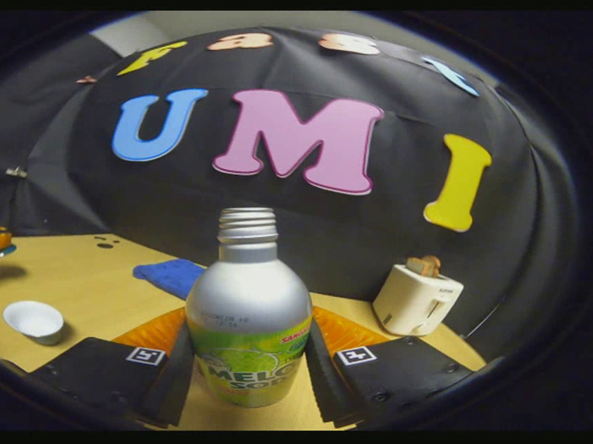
what depth is point (152, 237) at
(A) 79.7 centimetres
(B) 48.7 centimetres
(B)
Out of point (358, 287) and point (170, 360), which is closer in?
(A) point (170, 360)
(B) point (358, 287)
(A)
Depth comparison between point (141, 209) and point (337, 337): which is farther?
(A) point (337, 337)
(B) point (141, 209)
(B)
Report the depth value at point (300, 259).
(A) 92.2 centimetres
(B) 48.1 centimetres
(C) 177.1 centimetres
(B)
What depth would a depth sensor at the camera report for point (409, 232)?
(A) 45.7 centimetres
(B) 24.5 centimetres
(C) 13.2 centimetres
(D) 85.2 centimetres
(A)
